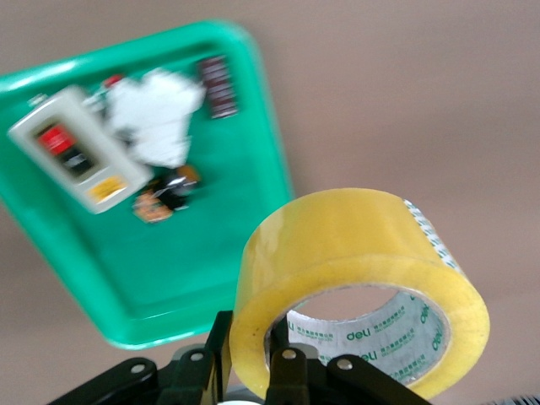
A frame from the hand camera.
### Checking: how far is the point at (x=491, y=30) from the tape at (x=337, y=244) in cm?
Between the point at (x=491, y=30) and the tape at (x=337, y=244), the distance is 32.4 cm.

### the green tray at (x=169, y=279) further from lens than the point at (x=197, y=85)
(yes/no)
Yes.

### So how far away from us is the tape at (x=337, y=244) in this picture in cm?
The camera sees the tape at (x=337, y=244) at a depth of 12.0 cm.

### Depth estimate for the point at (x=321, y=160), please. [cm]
From where the picture was taken, the point at (x=321, y=160) is about 35.4 cm away.

